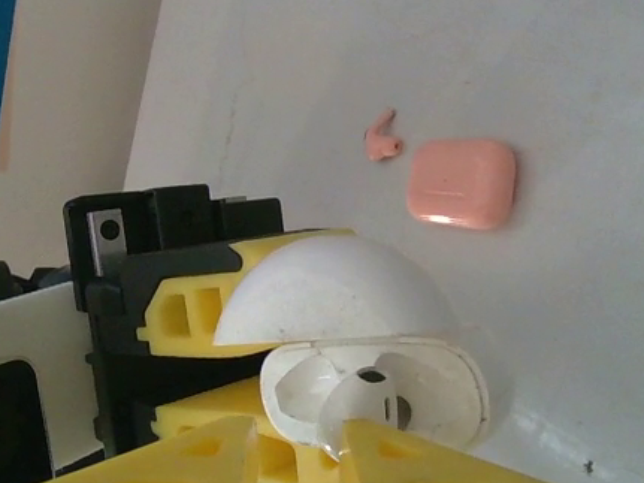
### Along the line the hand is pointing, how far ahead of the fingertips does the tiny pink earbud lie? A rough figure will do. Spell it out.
Twenty-six centimetres.

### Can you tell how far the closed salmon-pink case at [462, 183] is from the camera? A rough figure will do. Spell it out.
Twenty-nine centimetres.

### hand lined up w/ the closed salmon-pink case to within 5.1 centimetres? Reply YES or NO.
NO.

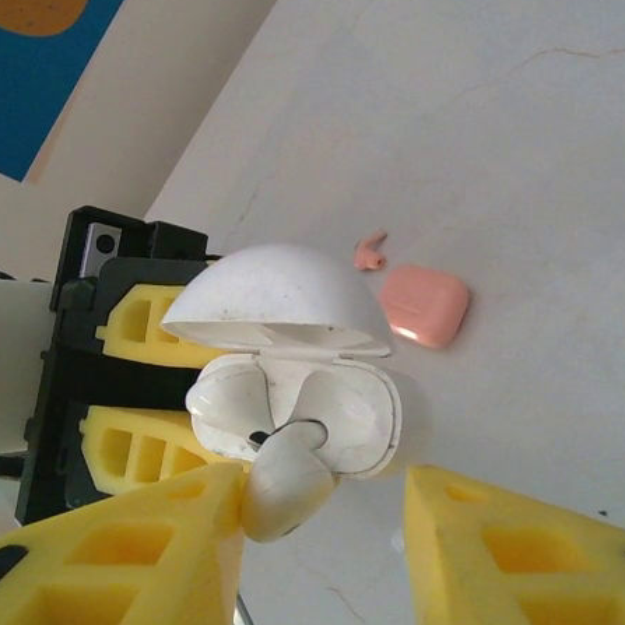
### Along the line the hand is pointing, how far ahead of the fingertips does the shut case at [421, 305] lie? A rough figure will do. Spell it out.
Twenty-two centimetres.

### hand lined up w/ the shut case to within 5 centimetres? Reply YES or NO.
NO.

